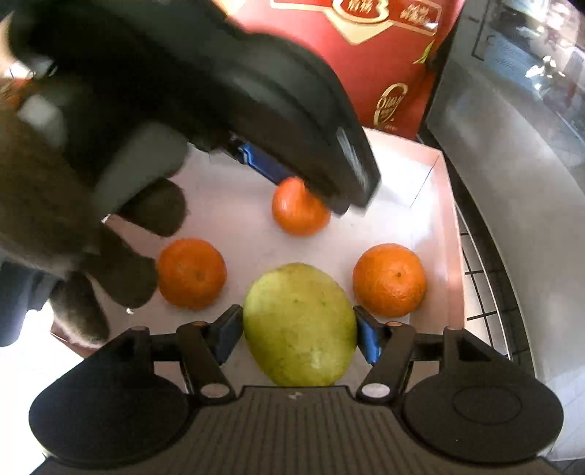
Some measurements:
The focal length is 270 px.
From this vantage point, how far off is point [353, 253]? Measure in centimeters. Round it. Answer: 20 cm
how far away is the green oval fruit from the camera in this shot
Measure in centimeters. Round it. Answer: 11 cm
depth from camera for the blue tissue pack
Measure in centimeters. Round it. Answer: no blue tissue pack visible
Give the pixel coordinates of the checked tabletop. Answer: not in view
What is the distance between the camera and point [406, 212]? Measure in centimeters. Round it. Answer: 22 cm
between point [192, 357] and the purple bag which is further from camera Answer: no purple bag in view
